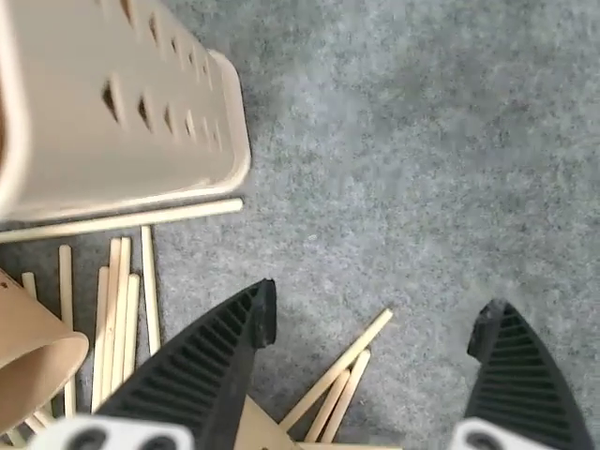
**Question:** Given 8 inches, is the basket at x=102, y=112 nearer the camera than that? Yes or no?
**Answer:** Yes

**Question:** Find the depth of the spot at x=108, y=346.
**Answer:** 9.1 inches

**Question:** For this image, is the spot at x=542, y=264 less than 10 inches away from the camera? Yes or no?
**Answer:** Yes

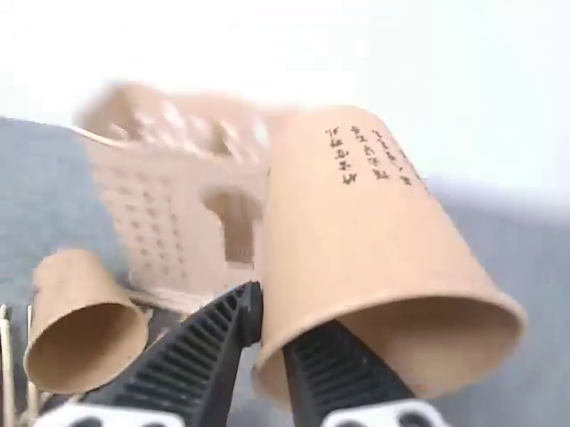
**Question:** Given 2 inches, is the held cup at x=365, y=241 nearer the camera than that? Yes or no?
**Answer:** No

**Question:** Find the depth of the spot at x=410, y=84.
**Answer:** 16.0 inches

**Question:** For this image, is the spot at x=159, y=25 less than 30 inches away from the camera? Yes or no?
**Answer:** Yes

